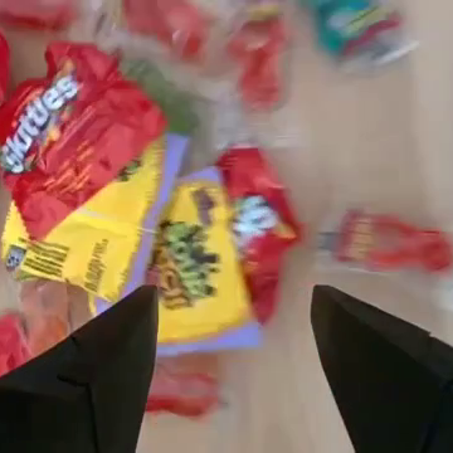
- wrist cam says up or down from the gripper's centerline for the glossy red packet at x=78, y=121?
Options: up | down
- up
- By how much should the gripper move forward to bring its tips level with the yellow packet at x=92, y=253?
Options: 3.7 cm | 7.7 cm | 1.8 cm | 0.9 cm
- 7.7 cm
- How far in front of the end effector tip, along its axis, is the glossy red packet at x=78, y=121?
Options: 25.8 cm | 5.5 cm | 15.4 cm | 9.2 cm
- 9.2 cm
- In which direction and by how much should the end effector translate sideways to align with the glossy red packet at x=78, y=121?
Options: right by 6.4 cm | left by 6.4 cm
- left by 6.4 cm
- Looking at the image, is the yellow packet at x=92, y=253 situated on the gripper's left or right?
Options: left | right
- left
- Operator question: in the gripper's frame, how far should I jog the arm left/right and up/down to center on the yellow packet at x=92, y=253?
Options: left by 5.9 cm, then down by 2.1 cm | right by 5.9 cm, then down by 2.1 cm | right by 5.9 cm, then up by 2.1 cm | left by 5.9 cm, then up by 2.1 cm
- left by 5.9 cm, then down by 2.1 cm
